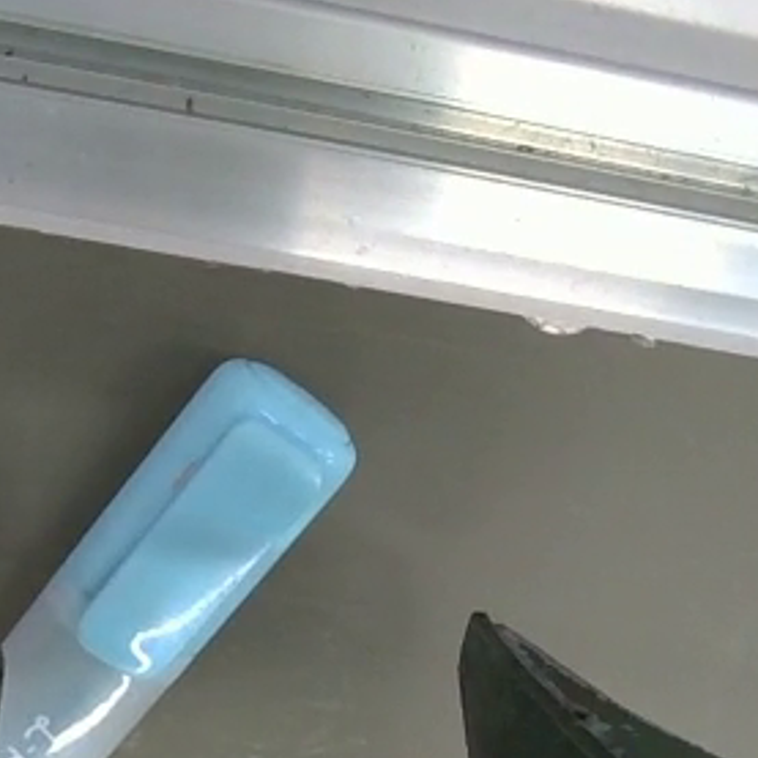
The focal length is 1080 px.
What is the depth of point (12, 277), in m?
0.149
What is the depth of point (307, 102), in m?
0.144
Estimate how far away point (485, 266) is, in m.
0.151
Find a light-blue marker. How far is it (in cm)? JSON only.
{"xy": [253, 455], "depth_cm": 14.6}
